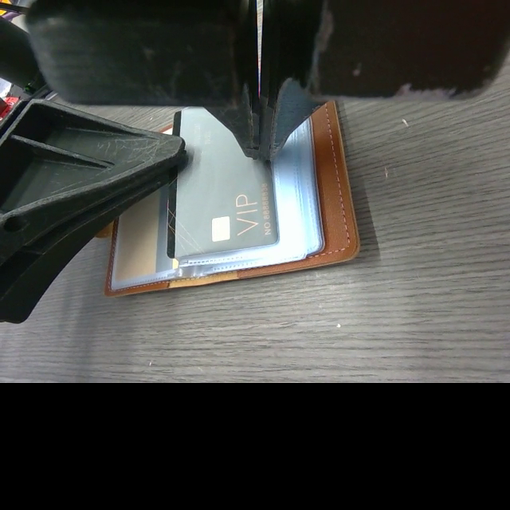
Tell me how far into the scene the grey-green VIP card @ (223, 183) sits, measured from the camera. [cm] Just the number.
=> 15.3
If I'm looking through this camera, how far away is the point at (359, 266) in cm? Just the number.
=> 12.1
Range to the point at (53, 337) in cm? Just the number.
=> 22.1
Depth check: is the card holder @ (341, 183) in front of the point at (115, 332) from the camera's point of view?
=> Yes
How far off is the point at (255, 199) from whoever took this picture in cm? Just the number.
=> 14.2
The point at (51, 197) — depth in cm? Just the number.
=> 13.6
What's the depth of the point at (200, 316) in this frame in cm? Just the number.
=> 15.6
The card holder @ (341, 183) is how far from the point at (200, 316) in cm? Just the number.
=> 9.5
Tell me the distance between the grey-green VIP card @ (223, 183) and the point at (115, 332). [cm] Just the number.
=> 11.7
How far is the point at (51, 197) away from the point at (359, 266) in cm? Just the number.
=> 13.3
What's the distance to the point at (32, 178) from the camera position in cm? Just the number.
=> 14.9
